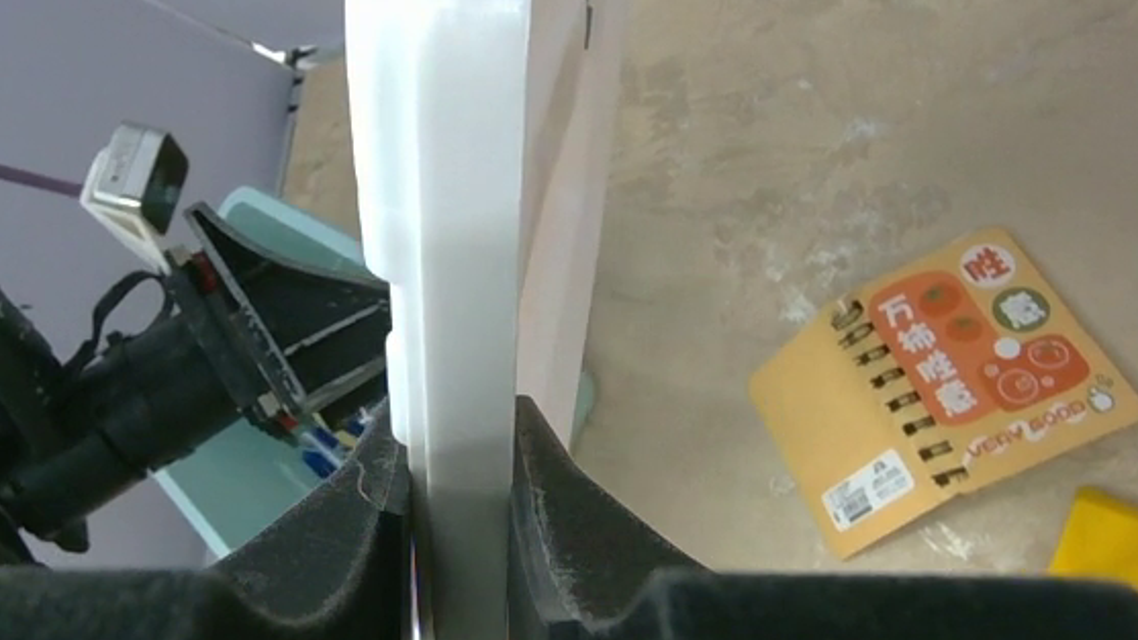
the tan spiral notebook located at (942,383) width across: 14 centimetres.
